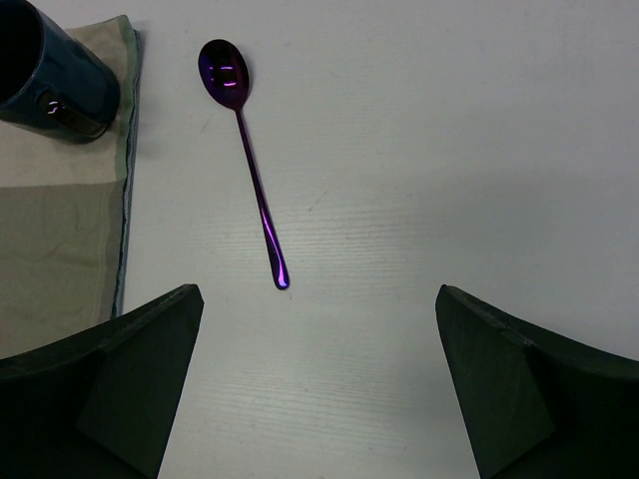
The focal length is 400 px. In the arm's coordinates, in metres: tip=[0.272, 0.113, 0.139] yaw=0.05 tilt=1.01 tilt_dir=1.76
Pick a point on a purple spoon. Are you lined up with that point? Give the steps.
Purple spoon: at (250, 170)
Where the gripper would land, going straight down: (360, 292)
Error right in the image ≈ -0.086 m
Error up in the image ≈ 0.096 m
Image right, in the arm's axes = (cos(yaw), sin(yaw)) = (cos(0.05), sin(0.05)) = (0.999, 0.050)
Image up, in the arm's axes = (-sin(yaw), cos(yaw)) = (-0.050, 0.999)
Move = error right × image right + error up × image up = -0.086 × (0.999, 0.050) + 0.096 × (-0.050, 0.999) = (-0.091, 0.092) m
Target = tip + move = (0.272, 0.113) + (-0.091, 0.092) = (0.181, 0.205) m
Length of the move = √((-0.091)² + 0.092²) = 0.129 m
Lined up (within 0.02 m)? 0.129 ≥ 0.02, so no
